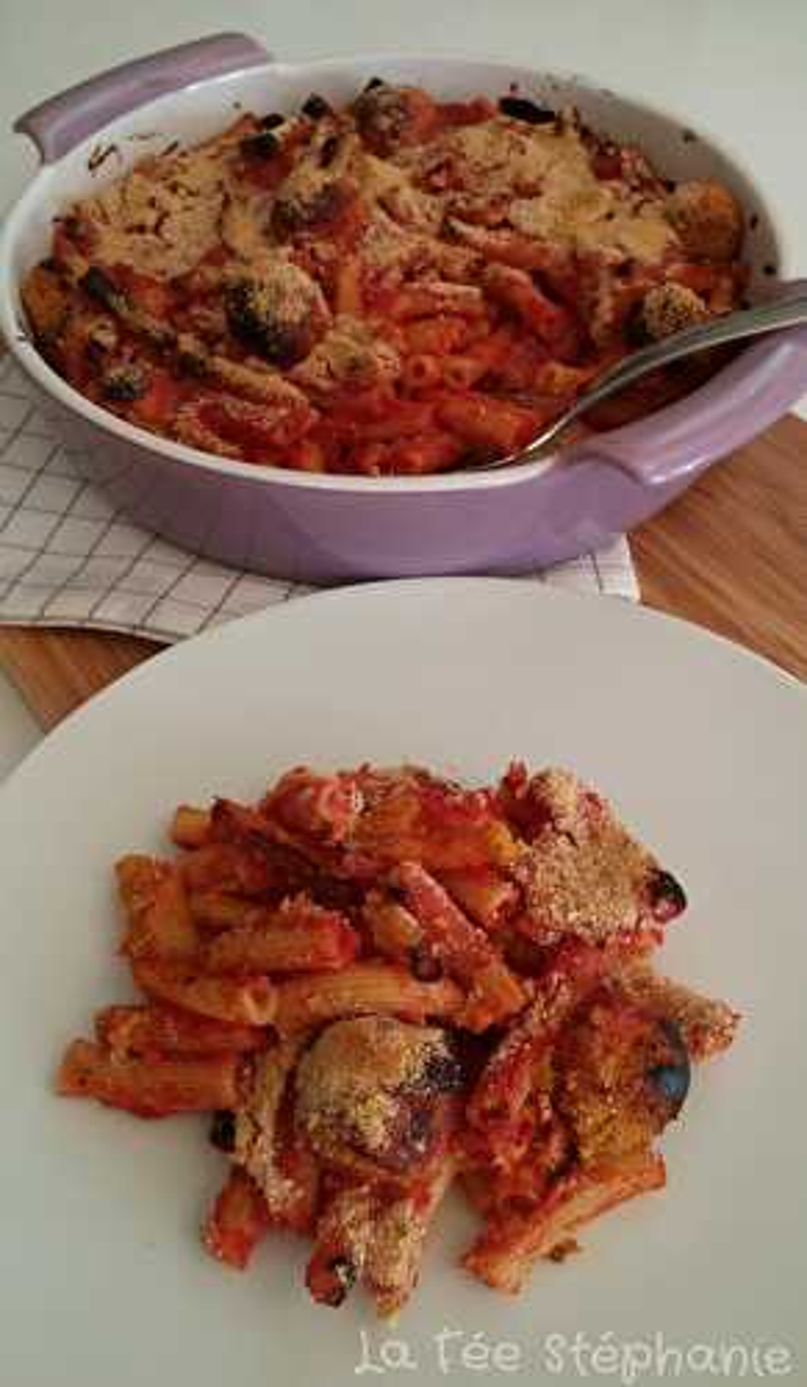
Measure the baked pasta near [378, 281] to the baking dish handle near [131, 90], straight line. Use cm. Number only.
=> 13.4
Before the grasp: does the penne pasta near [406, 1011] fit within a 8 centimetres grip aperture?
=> No
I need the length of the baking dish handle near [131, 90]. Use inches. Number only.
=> 3.5
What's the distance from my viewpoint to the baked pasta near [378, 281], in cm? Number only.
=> 77.1
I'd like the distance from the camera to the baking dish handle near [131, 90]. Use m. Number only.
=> 0.835
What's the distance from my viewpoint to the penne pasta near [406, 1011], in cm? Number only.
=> 55.7
